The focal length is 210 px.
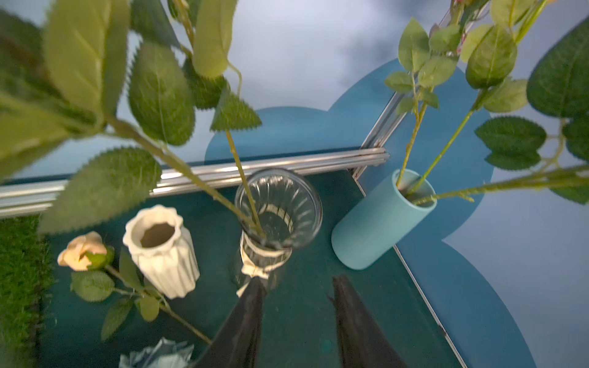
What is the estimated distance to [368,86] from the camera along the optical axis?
417 millimetres

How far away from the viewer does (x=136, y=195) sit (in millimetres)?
120

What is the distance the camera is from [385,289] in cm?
43.4

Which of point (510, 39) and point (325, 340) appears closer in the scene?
point (510, 39)

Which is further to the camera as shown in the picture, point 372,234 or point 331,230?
point 331,230

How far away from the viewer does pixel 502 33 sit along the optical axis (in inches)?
8.16

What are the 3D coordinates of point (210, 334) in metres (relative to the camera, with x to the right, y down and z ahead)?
(-0.127, 0.225, 0.314)

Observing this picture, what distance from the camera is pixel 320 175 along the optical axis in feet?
1.875

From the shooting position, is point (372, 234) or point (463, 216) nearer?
point (372, 234)

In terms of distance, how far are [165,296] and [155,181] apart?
11.35 inches

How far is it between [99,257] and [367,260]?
0.439 meters

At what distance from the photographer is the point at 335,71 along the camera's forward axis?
1.184ft

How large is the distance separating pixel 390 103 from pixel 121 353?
62.4 centimetres

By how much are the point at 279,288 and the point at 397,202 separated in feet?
0.820

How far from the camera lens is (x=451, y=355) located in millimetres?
392

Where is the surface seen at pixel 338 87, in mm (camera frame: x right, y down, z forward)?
(85, -155, 389)

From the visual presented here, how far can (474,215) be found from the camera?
36.8 cm

